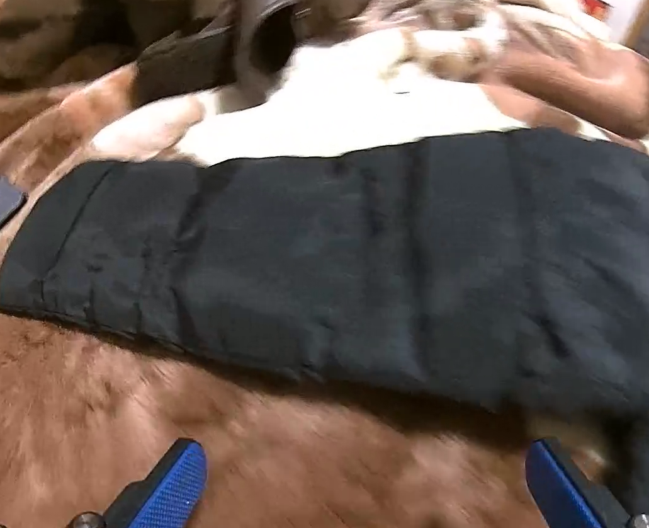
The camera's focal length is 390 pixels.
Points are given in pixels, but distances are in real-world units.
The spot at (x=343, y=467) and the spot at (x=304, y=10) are 37.1cm apart.
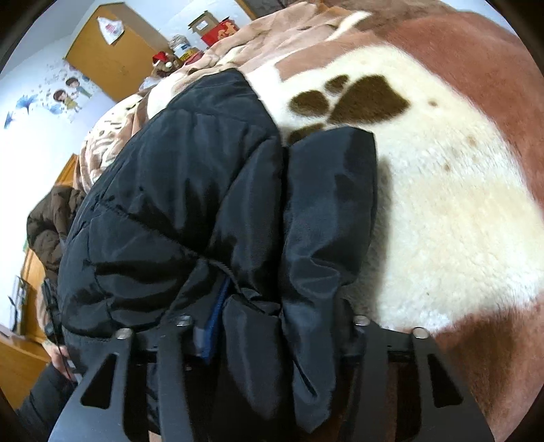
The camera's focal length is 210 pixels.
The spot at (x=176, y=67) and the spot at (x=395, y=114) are 230.9cm apart.
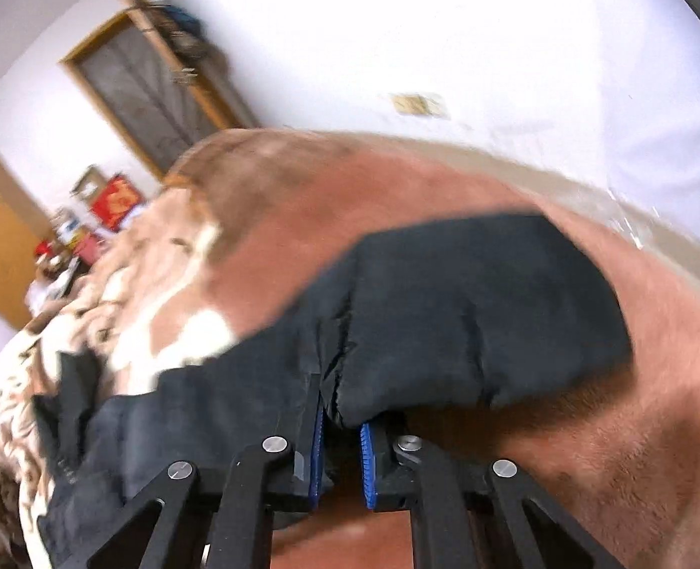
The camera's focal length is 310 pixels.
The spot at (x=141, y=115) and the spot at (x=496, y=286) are 313.3cm apart.
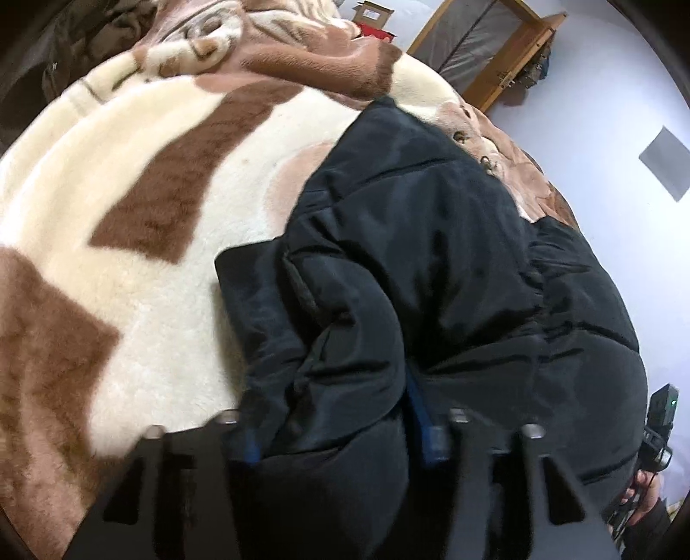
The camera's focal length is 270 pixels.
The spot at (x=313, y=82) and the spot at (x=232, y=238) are 34.8cm apart.
